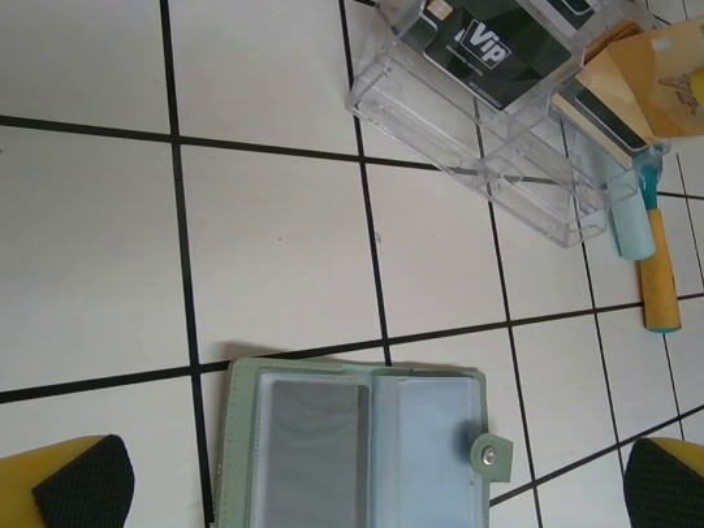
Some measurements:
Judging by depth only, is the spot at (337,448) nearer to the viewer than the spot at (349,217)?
yes

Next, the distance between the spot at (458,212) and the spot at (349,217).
8.2 cm

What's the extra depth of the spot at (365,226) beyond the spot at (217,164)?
3.9 cm

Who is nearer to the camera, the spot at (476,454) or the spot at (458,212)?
the spot at (476,454)

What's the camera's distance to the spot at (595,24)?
28.1 cm

